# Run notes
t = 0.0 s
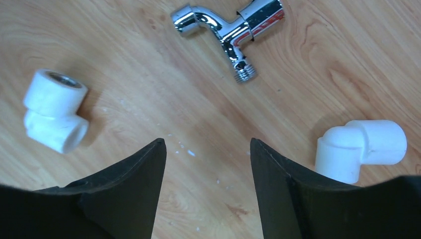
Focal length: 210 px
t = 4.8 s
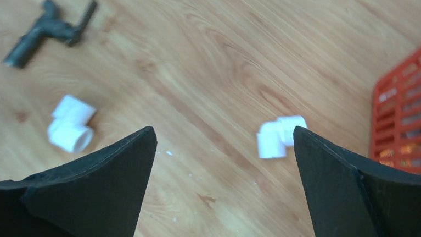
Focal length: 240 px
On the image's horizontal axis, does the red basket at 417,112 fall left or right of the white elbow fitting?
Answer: right
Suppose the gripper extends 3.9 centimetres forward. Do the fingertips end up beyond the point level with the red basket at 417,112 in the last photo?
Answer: No
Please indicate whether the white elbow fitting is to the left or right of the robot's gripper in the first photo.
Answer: right
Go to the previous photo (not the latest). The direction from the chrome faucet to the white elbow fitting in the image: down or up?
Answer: down
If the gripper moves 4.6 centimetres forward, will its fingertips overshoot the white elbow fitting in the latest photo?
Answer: No
